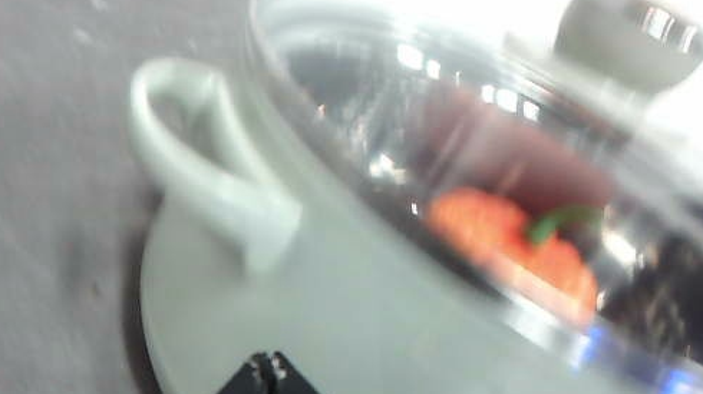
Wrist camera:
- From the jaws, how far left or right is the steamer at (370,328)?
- The left/right displacement of the steamer at (370,328) relative to the tool tip is 2.8 centimeters right.
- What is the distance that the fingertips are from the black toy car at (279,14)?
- The camera can't see the black toy car from here.
